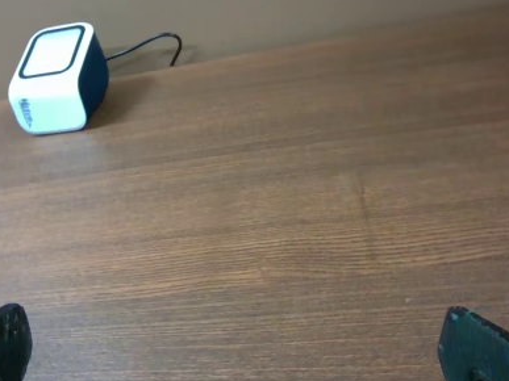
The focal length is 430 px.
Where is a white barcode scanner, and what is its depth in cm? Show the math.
Position in the image: (59, 80)
Endpoints: (9, 86), (108, 71)
Apparent size = sqrt((108 - 9)**2 + (86 - 71)**2) = 100 px
Actual size ~ 11.4 cm
Depth = focal length * actual size / apparent size = 430 * 11.4 / 100 = 49.0 cm
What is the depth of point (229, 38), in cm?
58.3
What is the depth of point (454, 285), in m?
0.245
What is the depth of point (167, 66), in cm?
60.8
